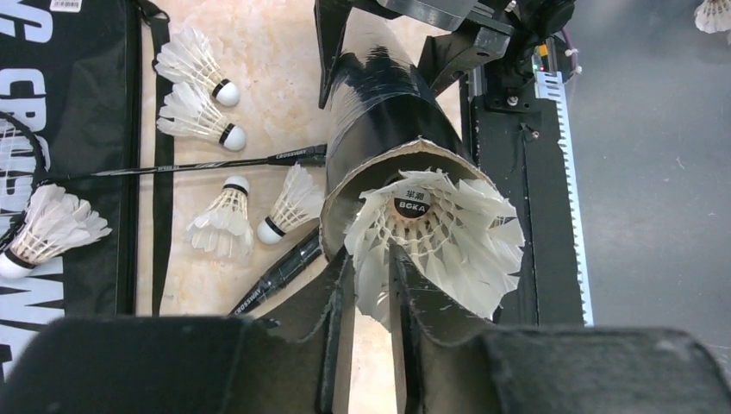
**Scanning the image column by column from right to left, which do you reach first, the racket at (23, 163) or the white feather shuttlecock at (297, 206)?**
the white feather shuttlecock

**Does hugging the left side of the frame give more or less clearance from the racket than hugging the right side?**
less

